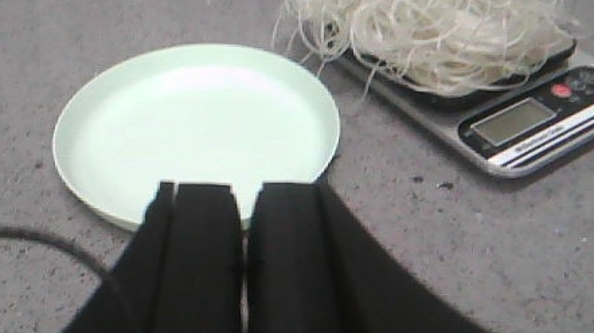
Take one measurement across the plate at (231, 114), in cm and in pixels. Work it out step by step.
Real span: about 18.2 cm
Edge pixels: (52, 140), (337, 130)
Span in the image = sqrt((337 - 52)^2 + (140 - 130)^2) = 285 px
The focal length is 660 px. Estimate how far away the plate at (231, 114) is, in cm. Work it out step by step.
Depth = focal length * real span / span in the image = 660 * 18.2 / 285 = 42.1 cm
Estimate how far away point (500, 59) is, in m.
0.440
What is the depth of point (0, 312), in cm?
34.1
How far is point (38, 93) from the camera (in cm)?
50.6
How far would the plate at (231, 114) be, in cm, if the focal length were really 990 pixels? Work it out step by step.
Depth = focal length * real span / span in the image = 990 * 18.2 / 285 = 63.2 cm
